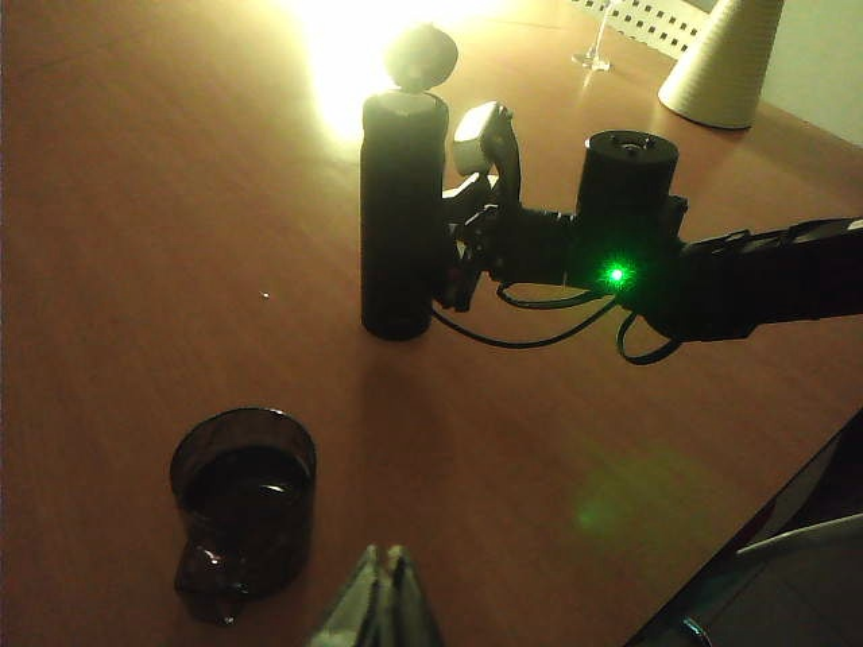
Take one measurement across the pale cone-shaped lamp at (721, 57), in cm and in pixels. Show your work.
True span: about 12.9 cm
Edge pixels: (688, 48), (766, 69)
Span in the image = sqrt((766 - 688)^2 + (69 - 48)^2) = 81 px
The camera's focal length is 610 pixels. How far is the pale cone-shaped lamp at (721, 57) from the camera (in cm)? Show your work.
Depth = focal length * true span / span in the image = 610 * 12.9 / 81 = 97.1 cm
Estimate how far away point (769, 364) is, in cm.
61.8
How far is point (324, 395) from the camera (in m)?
0.511
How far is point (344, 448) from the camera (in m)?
0.475
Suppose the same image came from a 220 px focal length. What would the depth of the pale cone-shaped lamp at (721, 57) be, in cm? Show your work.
Depth = focal length * true span / span in the image = 220 * 12.9 / 81 = 35.0 cm
